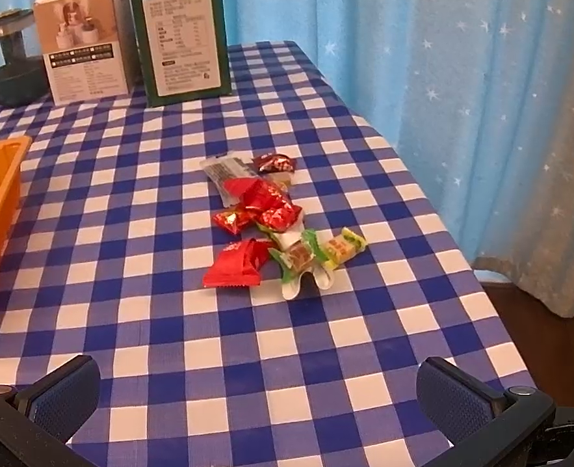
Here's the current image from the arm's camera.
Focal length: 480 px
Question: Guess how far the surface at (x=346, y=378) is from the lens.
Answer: 33.6 centimeters

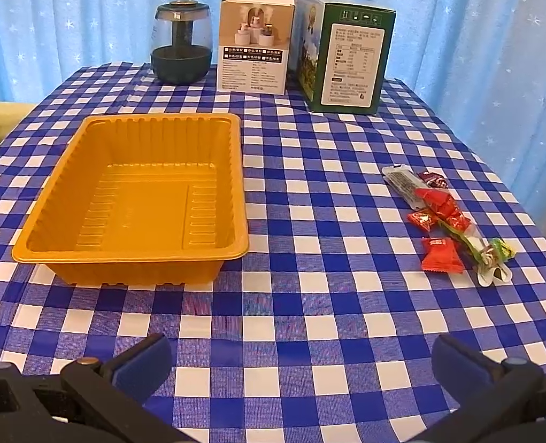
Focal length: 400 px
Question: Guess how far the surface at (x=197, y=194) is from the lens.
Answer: 48.9 centimeters

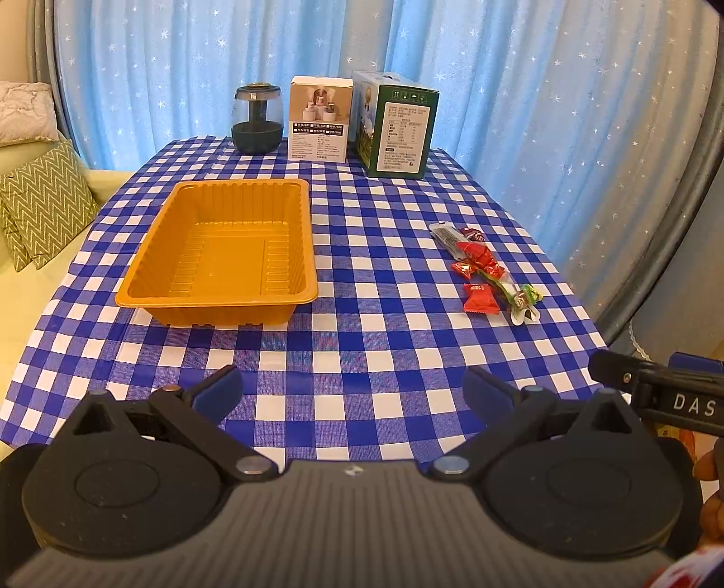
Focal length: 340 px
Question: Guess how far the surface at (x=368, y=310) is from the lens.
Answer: 40.8 centimeters

